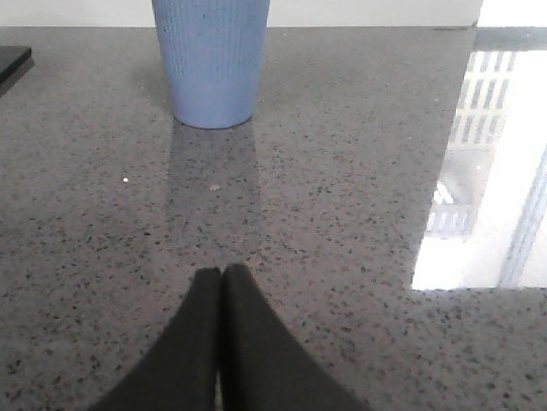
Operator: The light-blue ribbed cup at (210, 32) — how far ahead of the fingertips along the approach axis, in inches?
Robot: 7.7 in
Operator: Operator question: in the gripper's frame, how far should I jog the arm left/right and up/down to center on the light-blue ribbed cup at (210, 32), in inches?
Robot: left 0.3 in, up 1.7 in
